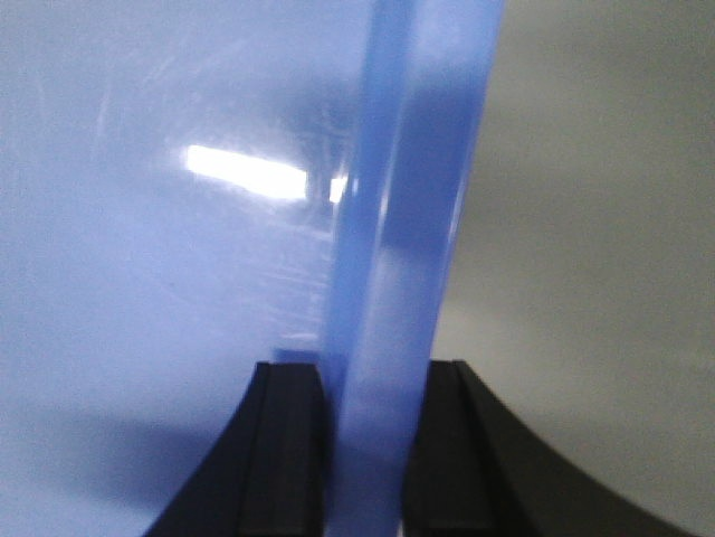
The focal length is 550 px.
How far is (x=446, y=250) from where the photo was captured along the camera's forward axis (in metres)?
0.090

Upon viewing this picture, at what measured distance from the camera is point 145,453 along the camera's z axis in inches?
5.92

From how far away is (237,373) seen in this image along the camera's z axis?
150mm

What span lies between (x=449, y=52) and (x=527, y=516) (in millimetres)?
65

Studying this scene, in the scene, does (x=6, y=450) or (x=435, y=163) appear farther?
(x=6, y=450)

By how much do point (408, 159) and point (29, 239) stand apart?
0.110m

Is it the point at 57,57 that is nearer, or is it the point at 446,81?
the point at 446,81

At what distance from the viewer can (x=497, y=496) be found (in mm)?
72

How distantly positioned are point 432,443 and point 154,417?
0.094 meters

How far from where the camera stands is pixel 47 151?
14.2 cm

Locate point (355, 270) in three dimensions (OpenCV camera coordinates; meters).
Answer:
(0.000, 0.004, 0.113)

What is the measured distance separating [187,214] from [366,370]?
76 millimetres

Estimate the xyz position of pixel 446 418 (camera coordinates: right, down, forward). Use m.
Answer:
(0.015, 0.028, 0.089)

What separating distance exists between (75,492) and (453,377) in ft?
0.377

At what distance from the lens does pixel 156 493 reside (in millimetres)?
152

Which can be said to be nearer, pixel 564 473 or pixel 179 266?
pixel 564 473

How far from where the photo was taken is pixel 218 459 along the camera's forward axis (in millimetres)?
79

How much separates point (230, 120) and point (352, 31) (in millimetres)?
38

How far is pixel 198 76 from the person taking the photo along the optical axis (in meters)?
0.140

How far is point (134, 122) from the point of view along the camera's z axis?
0.460 feet

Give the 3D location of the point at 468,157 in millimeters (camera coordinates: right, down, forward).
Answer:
(18, -15, 88)
